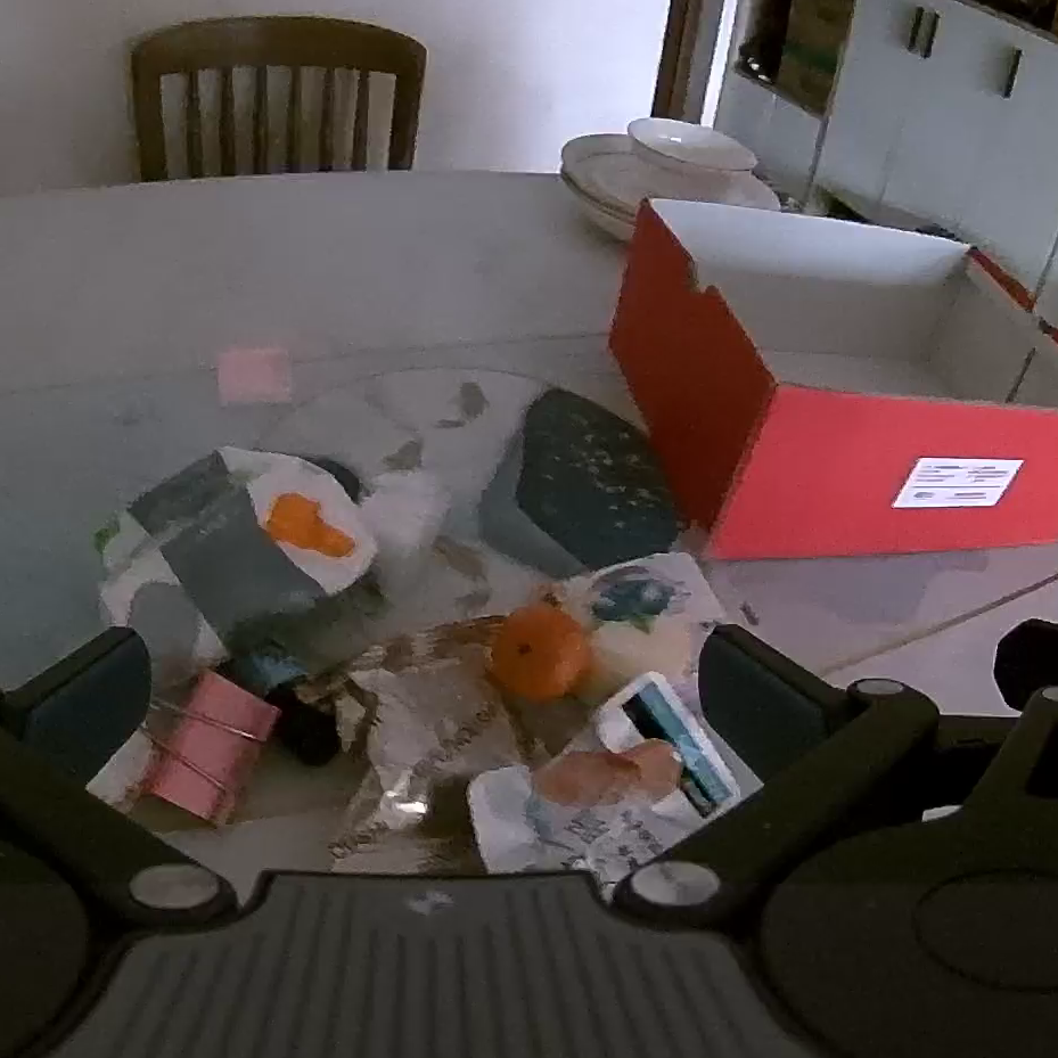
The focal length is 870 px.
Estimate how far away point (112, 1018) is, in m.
0.04
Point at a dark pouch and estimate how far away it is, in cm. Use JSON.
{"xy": [579, 476], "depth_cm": 46.8}
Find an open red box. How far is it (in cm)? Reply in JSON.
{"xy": [892, 488], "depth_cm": 39.7}
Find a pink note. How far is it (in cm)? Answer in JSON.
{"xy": [254, 374], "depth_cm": 53.6}
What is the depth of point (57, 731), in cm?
10.4
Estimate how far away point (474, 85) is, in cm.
160.0
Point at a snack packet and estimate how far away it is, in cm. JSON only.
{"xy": [607, 795], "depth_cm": 30.0}
